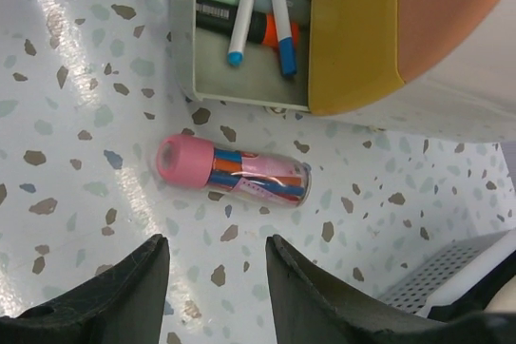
The distance separating the pen @ (244, 13) from the fingertips is 9.3 in.
Straight-line range from the fingertips to the blue cap @ (286, 47): 9.1 in.
